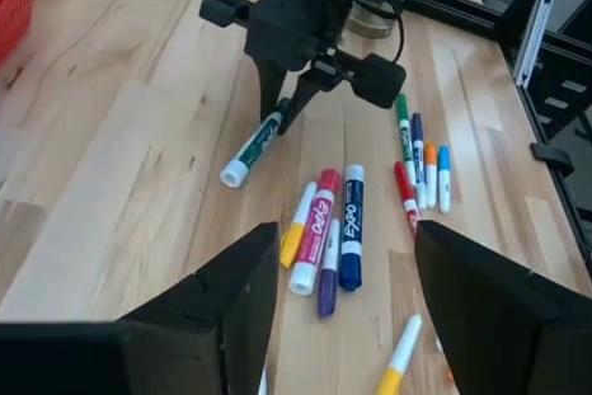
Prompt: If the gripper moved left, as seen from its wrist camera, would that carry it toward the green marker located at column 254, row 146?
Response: yes

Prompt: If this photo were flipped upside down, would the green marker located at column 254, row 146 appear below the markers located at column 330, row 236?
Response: yes

